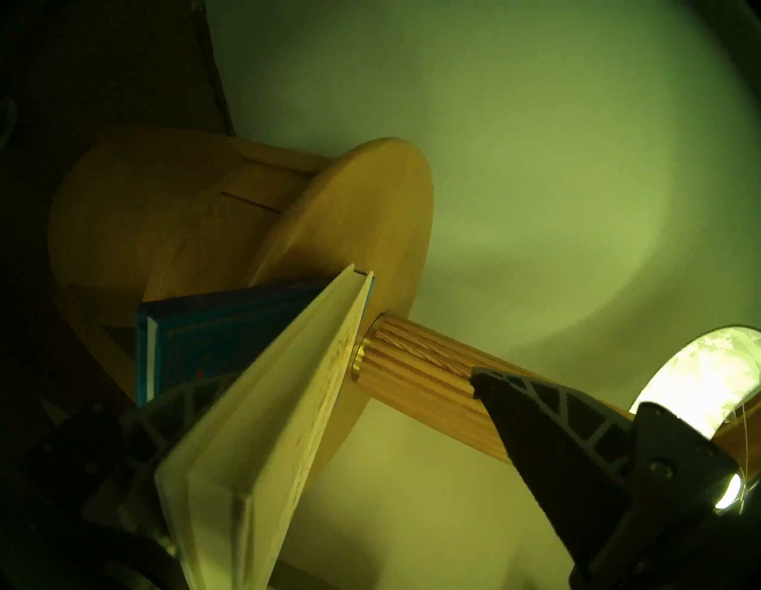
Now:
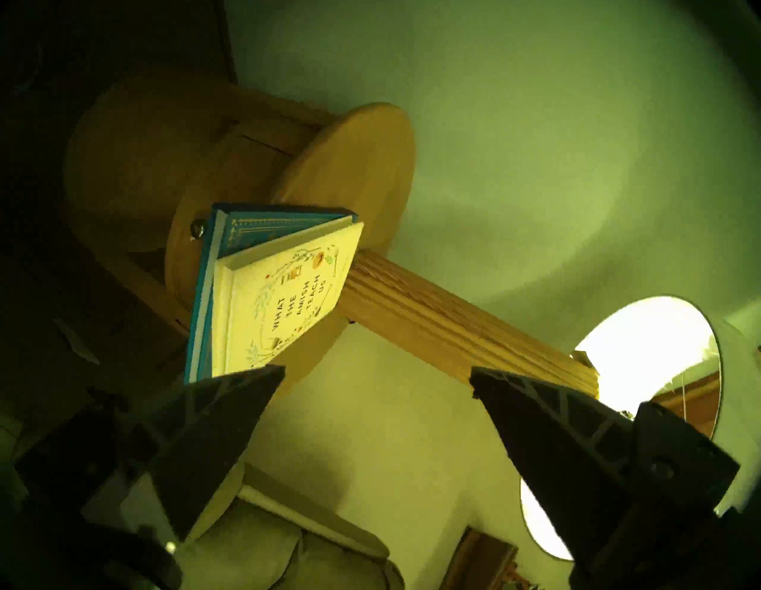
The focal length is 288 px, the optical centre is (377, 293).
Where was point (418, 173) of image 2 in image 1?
[435, 217]
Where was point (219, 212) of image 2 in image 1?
[149, 321]
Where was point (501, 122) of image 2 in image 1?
[524, 152]
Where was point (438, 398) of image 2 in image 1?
[478, 460]
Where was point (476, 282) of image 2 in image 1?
[512, 329]
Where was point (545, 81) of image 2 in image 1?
[570, 98]
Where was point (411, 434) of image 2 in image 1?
[452, 504]
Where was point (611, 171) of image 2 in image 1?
[654, 191]
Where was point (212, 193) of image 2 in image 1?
[182, 272]
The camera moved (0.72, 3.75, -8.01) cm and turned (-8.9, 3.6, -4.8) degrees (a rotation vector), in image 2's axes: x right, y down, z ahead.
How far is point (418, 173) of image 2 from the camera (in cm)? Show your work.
Same point in image 1: (435, 217)
Lens distortion: small
Without the rotation = (435, 217) rotated by (8.9, -3.6, 4.8) degrees = (427, 173)
Disparity in x = 427 - 418 = 9 px, too small to triangulate
Depth by eye ≈ 68.2 cm
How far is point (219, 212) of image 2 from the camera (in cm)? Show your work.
Same point in image 1: (149, 321)
Lens distortion: too large to triangulate
Depth by eye ≈ 17.1 cm
